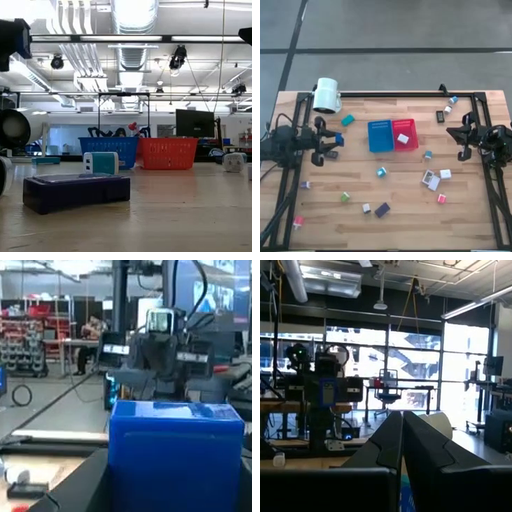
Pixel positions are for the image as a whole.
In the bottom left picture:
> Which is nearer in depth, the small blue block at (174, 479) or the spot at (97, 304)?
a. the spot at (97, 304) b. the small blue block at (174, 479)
b
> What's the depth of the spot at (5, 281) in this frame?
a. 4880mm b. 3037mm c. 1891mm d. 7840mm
a
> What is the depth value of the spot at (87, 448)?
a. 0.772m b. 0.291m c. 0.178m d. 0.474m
a
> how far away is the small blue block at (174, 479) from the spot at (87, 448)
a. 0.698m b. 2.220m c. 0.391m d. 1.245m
a
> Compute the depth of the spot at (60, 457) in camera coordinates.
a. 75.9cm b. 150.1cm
a
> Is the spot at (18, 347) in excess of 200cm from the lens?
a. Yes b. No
a
